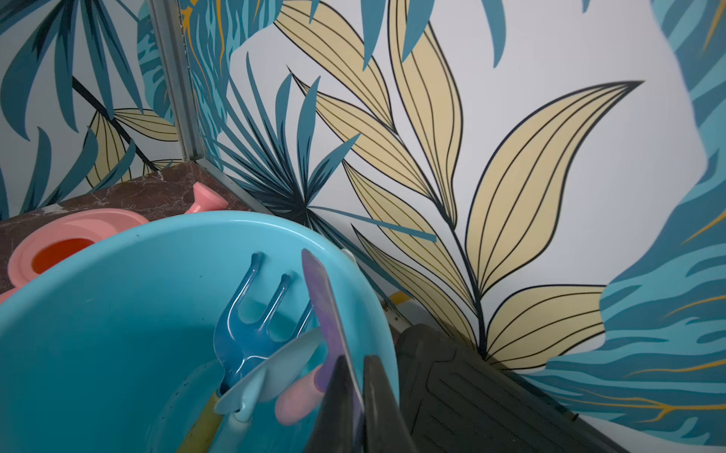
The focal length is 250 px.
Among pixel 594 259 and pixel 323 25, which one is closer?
pixel 594 259

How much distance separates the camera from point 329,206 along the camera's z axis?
0.381 metres

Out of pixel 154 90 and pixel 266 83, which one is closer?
pixel 266 83

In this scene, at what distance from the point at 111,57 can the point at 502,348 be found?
0.731 m

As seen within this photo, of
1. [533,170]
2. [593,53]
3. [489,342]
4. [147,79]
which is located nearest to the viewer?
[593,53]

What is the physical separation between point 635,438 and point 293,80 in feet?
1.881

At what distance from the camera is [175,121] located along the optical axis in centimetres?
49.5

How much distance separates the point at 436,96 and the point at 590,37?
0.110 meters

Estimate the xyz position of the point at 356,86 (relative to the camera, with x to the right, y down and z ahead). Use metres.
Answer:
(0.000, -0.141, 0.281)

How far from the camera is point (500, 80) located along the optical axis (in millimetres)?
217

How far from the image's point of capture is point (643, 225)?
21.3 cm

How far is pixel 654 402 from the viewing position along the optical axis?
271 mm

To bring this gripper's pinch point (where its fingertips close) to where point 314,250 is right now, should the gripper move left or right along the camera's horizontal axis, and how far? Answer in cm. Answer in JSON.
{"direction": "left", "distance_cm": 3.4}

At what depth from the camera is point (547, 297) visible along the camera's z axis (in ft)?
0.911

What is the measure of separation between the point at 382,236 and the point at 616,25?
0.270 metres

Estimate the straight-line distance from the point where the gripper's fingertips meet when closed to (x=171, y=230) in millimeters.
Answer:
167

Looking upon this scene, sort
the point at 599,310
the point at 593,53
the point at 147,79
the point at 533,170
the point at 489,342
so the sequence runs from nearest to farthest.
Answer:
1. the point at 593,53
2. the point at 533,170
3. the point at 599,310
4. the point at 489,342
5. the point at 147,79

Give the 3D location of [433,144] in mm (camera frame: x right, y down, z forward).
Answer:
(81, -77, 267)

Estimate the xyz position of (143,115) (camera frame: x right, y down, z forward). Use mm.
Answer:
(-404, -190, 483)

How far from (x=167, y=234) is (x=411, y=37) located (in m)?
0.256

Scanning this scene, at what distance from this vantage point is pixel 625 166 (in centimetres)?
20.2

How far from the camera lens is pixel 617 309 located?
0.251 meters

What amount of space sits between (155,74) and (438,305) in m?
0.583

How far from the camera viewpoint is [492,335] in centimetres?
33.7

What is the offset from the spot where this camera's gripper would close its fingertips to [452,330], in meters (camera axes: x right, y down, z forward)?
(0.137, 0.094, 0.272)

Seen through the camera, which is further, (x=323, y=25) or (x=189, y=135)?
(x=189, y=135)

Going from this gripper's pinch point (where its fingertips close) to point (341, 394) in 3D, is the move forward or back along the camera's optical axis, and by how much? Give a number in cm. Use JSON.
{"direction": "back", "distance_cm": 2.2}
